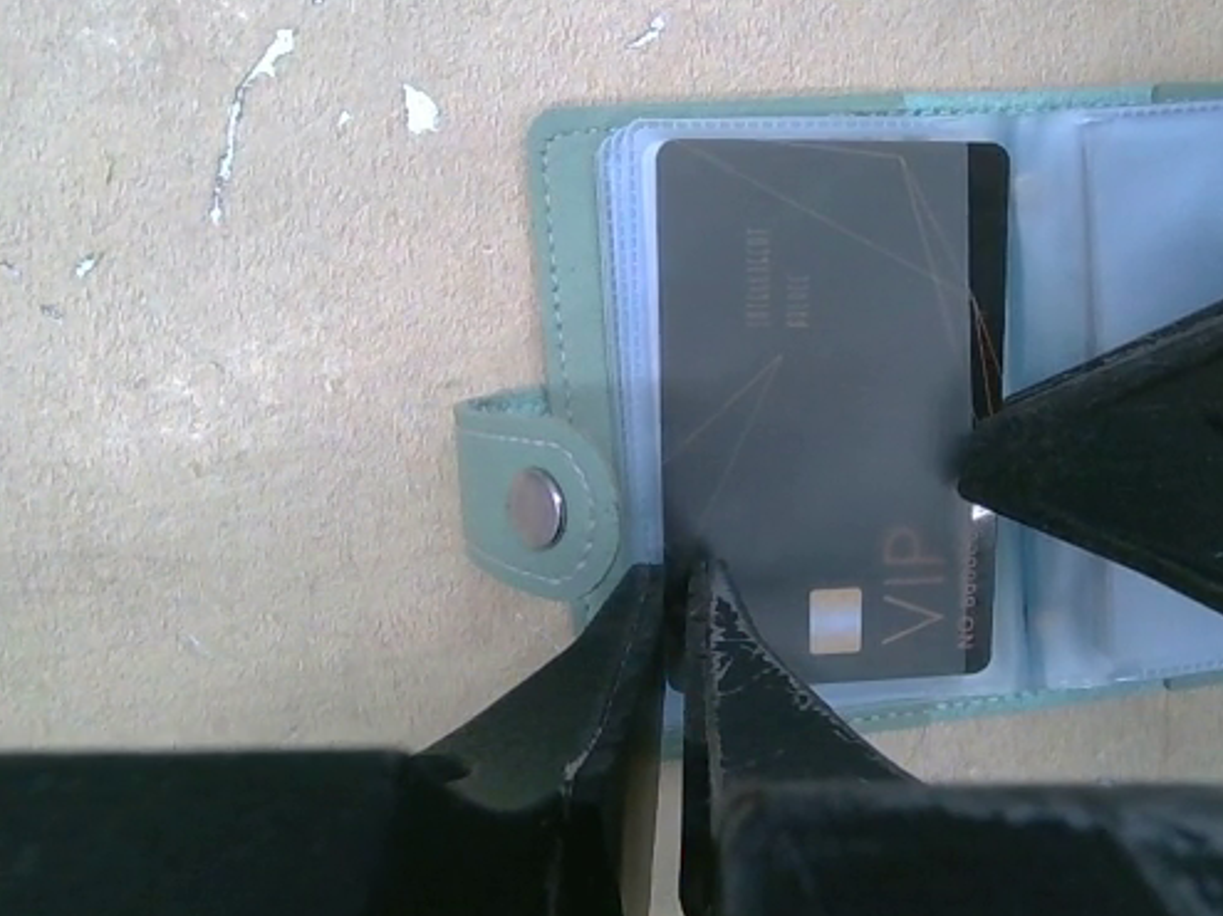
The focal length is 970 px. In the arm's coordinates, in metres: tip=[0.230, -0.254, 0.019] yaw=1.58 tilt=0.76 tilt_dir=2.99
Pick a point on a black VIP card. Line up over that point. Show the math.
Black VIP card: at (833, 271)
Where the gripper would land: (673, 569)
Gap right in the picture ≈ 0.022 m
Gap up in the picture ≈ 0.048 m
Picture right, in the arm's axes = (cos(yaw), sin(yaw)) = (cos(1.58), sin(1.58)) = (-0.009, 1.000)
Picture up, in the arm's axes = (-sin(yaw), cos(yaw)) = (-1.000, -0.009)
Move = gap right × picture right + gap up × picture up = 0.022 × (-0.009, 1.000) + 0.048 × (-1.000, -0.009) = (-0.048, 0.022) m
Goal = tip + move = (0.230, -0.254) + (-0.048, 0.022) = (0.182, -0.232) m
Distance to move = √((-0.048)² + 0.022²) = 0.053 m
Already lined up (within 0.02 m)? 0.053 ≥ 0.02, so no
